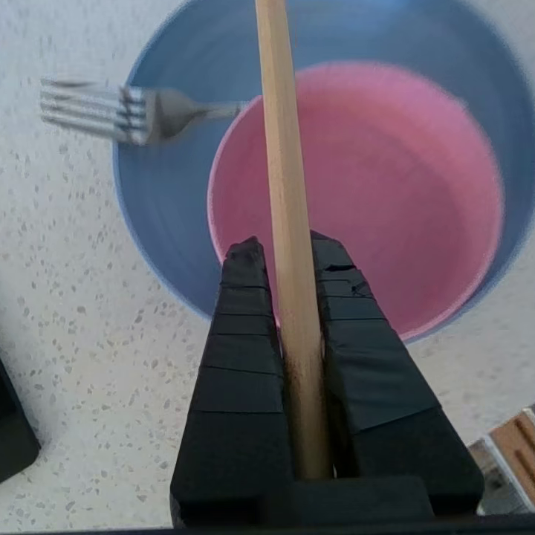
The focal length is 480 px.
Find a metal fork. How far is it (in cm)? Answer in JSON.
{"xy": [137, 116], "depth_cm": 22.1}
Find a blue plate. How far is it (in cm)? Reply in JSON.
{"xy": [430, 36], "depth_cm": 25.0}
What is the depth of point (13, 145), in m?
0.262
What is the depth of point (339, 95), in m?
0.208
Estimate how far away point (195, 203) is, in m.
0.249
